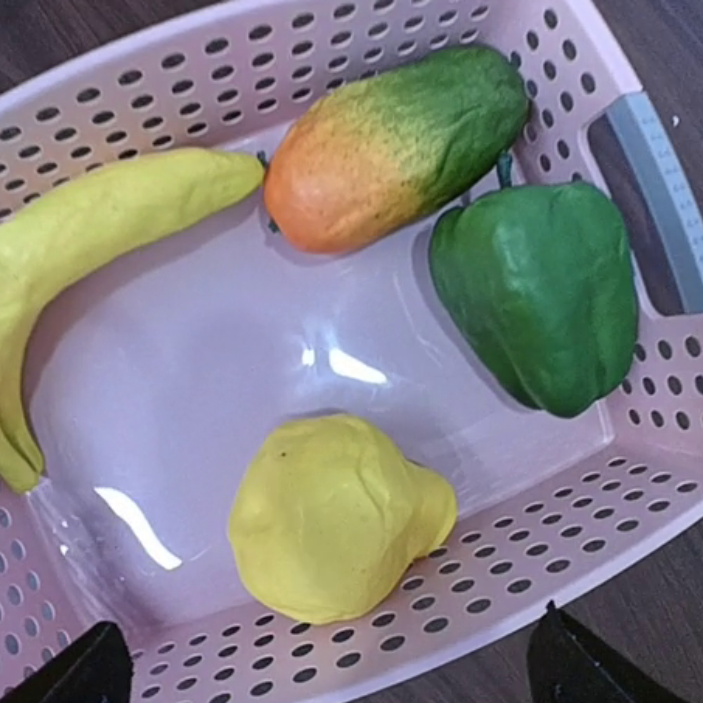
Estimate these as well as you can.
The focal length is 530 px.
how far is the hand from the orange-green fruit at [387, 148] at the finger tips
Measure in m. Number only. 0.148
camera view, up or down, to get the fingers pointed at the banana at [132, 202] up
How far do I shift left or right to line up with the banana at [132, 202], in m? 0.060 to the left
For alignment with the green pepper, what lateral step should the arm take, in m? 0.064 to the right
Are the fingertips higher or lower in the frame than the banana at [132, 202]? lower
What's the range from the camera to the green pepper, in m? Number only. 0.154
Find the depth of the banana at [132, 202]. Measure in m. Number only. 0.151
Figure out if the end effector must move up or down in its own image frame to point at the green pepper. up
